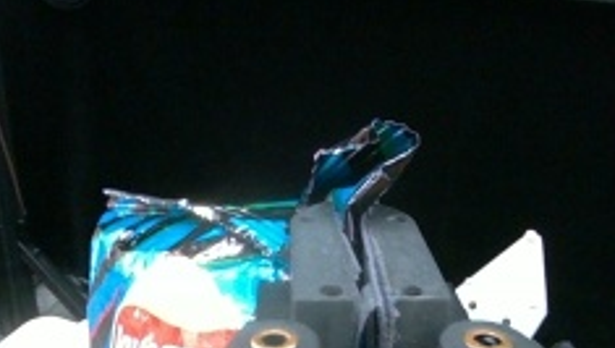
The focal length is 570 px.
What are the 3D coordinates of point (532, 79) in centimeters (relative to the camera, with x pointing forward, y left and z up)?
(116.9, -45.3, 18.8)

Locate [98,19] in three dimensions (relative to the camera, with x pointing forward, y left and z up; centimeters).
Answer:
(135.8, 49.6, 36.4)

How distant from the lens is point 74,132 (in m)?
1.47

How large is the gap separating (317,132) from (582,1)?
58.2cm

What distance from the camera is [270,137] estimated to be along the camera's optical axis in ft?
4.41

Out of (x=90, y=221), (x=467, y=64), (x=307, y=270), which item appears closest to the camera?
(x=307, y=270)

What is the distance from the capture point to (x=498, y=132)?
121.9cm

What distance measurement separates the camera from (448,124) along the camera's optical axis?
48.79 inches

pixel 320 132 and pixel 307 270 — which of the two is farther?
pixel 320 132

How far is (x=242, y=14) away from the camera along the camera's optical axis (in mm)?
1267

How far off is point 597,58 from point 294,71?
612mm

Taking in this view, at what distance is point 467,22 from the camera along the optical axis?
1164mm

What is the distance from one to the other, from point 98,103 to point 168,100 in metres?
0.20

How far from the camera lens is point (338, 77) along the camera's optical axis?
1261 mm

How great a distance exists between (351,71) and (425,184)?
301 mm

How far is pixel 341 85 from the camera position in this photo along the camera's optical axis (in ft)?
4.15

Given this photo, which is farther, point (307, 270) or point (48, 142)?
point (48, 142)
